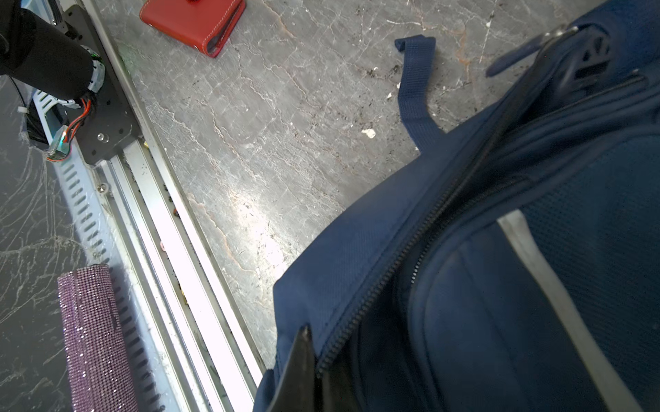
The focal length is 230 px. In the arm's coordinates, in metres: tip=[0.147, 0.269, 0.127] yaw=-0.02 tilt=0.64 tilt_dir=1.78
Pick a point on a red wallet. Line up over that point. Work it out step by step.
Red wallet: pixel (200, 22)
Spot straight below the gripper: (336, 285)
Gap right in the image ≈ -0.142 m
Gap up in the image ≈ 0.260 m
Image right, in the arm's axes = (cos(yaw), sin(yaw)) = (cos(-0.02), sin(-0.02)) = (1.000, -0.020)
Image up, in the arm's axes = (-sin(yaw), cos(yaw)) = (0.020, 1.000)
Move = gap right · image right + gap up · image up = -0.142 · (1.000, -0.020) + 0.260 · (0.020, 1.000) = (-0.137, 0.263) m
Goal = tip + move = (0.147, 0.269) + (-0.137, 0.263) = (0.010, 0.532) m
Distance to move = √((-0.137)² + 0.263²) = 0.297 m
Lined up before moving (within 0.02 m)? 0.297 ≥ 0.02, so no
